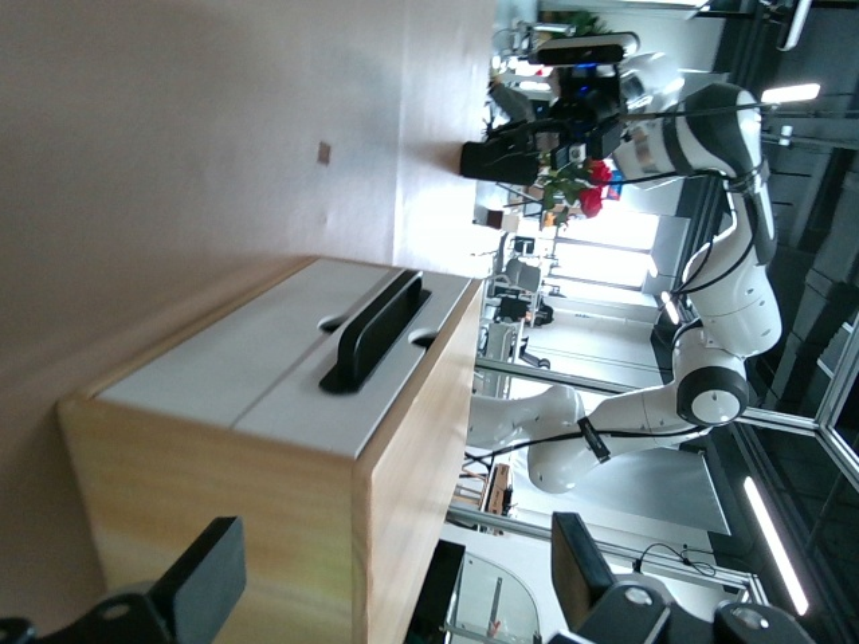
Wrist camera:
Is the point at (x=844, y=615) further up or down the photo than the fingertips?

Down.

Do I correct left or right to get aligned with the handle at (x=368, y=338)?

Left.

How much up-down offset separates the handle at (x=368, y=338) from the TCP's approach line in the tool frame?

3.6 centimetres up.

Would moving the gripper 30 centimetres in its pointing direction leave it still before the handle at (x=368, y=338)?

No.

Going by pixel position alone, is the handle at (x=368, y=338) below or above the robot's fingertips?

Above.

